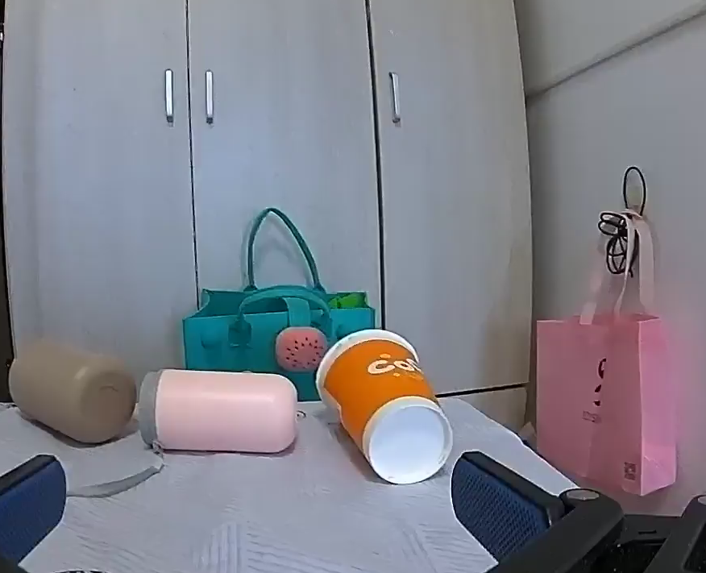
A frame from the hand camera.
Identify whichever of the spot at column 336, row 404 and the spot at column 320, row 536 lies farther from the camera.
The spot at column 336, row 404.
How far from the camera would you say the spot at column 654, row 167 is in centimeters?
About 87.1 cm.
Depth of the spot at column 454, row 164 from the viewer in centimeters?
About 118.8 cm.
I want to know how far the spot at column 487, row 151 is from the camera. In centimeters, please.
About 121.0 cm.
Which is closer to the camera if you compare the spot at column 541, row 463 and the spot at column 217, row 568?
The spot at column 217, row 568.
